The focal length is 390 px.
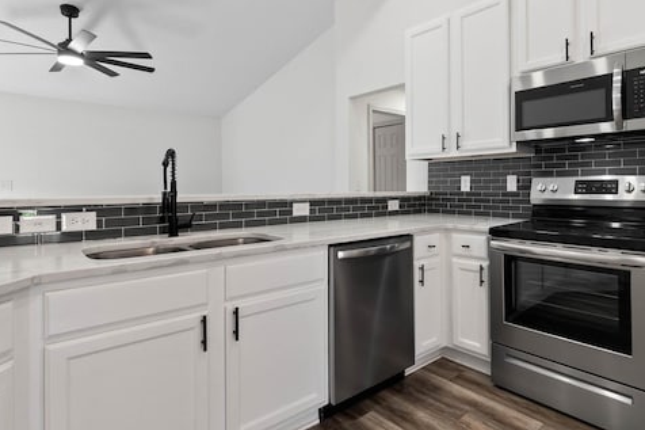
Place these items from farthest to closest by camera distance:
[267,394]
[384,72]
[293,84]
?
1. [293,84]
2. [384,72]
3. [267,394]

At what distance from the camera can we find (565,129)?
2.05 metres

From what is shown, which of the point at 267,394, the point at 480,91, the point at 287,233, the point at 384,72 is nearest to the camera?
the point at 267,394

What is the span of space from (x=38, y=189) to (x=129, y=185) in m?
1.20

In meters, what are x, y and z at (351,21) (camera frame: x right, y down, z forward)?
(0.33, -2.14, 4.20)

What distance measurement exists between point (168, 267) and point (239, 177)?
233 inches

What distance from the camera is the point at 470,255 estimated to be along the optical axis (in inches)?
90.9

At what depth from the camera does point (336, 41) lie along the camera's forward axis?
4.41m

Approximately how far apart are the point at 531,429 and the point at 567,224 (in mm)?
1127

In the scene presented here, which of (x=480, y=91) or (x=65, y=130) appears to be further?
(x=65, y=130)

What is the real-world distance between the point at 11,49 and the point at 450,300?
215 inches

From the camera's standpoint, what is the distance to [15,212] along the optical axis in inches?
67.3

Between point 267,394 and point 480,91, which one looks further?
point 480,91

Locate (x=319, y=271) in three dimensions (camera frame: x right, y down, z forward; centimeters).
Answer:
(-1, 27, 187)

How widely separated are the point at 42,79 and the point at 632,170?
664 centimetres

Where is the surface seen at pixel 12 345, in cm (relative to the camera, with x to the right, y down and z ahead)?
(-85, 36, 117)

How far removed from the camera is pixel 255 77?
6.25 meters

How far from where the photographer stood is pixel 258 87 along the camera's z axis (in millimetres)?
6583

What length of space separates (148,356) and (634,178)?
2503 millimetres

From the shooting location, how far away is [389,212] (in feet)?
10.1

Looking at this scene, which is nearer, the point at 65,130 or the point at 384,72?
the point at 384,72

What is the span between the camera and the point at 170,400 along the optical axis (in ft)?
4.81

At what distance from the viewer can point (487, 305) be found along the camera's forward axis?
2.24 metres
